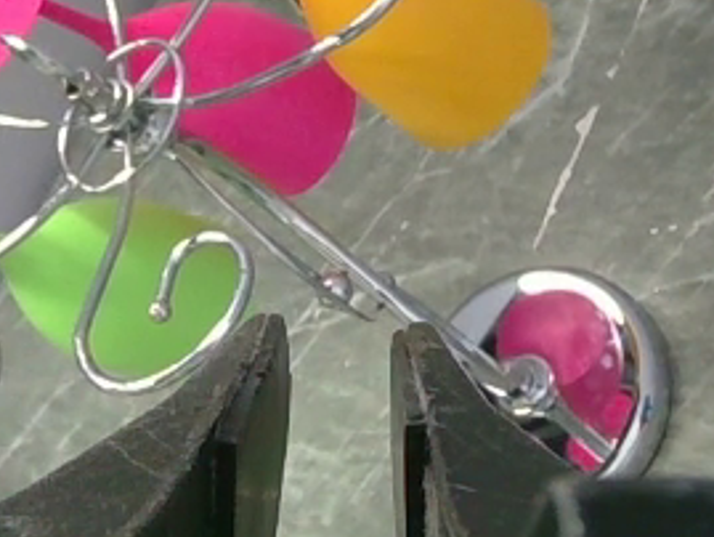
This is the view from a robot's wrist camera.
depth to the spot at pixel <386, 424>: 635 mm
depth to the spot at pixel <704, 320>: 543 mm
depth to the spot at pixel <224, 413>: 106 mm
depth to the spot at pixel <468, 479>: 87 mm
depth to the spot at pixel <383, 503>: 614 mm
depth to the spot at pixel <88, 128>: 359 mm
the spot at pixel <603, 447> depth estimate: 527 mm
